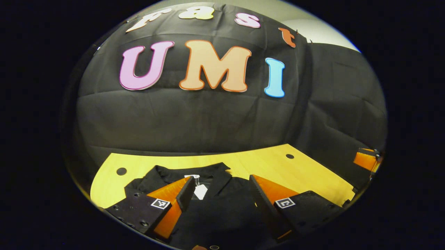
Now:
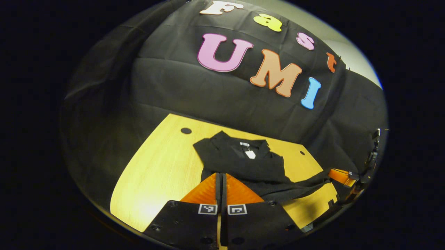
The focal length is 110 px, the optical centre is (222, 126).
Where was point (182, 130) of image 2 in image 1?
[118, 171]
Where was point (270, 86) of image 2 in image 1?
[212, 85]
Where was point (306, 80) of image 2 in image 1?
[262, 63]
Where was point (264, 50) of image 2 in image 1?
[188, 42]
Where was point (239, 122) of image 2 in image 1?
[189, 144]
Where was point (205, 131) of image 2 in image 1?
[142, 167]
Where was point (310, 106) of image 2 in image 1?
[280, 93]
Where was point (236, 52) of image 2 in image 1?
[155, 58]
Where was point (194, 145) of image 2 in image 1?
[125, 188]
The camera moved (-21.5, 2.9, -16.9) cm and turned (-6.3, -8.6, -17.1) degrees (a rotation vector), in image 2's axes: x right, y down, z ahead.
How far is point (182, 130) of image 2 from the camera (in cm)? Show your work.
Same point in image 1: (118, 171)
Lens distortion: too large to triangulate
Depth ≈ 49.0 cm
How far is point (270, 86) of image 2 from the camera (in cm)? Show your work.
Same point in image 1: (212, 85)
Lens distortion: too large to triangulate
Depth ≈ 60.5 cm
